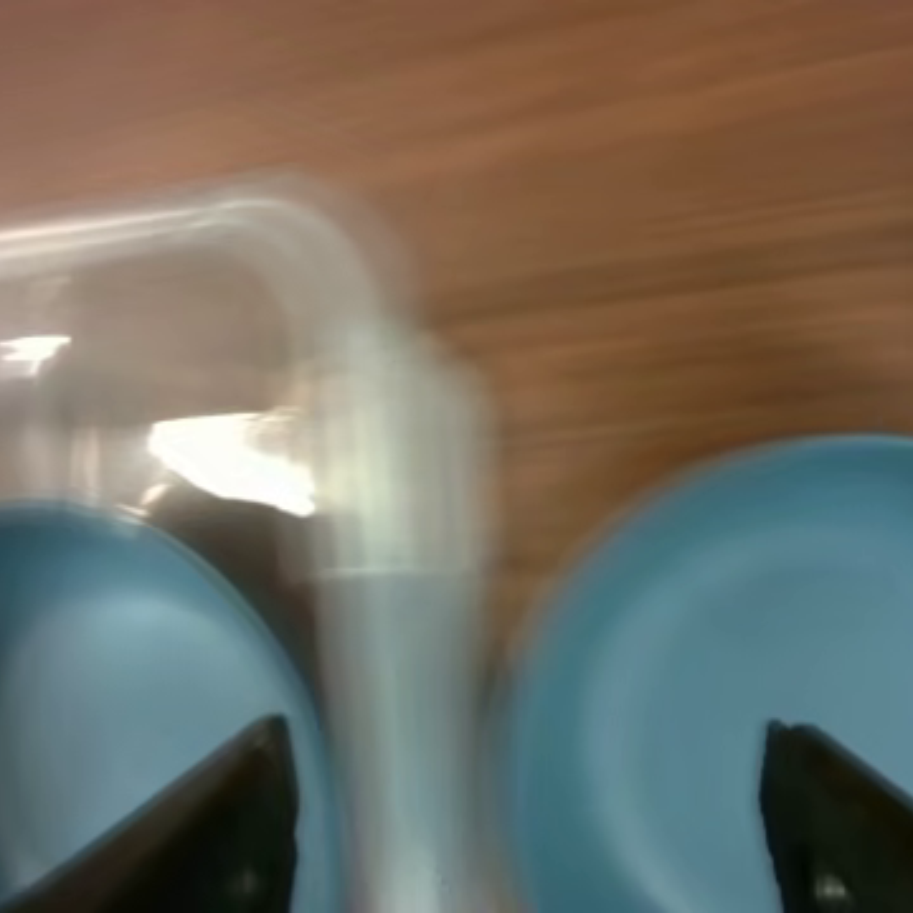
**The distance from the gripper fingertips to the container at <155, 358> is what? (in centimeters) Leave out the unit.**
27.1

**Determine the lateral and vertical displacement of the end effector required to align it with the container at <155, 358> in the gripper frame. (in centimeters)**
15.1 to the left; 2.5 down

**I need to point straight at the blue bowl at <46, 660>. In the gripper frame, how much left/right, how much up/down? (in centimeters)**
19.4 to the left; 13.0 down

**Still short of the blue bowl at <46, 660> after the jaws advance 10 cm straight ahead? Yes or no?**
yes

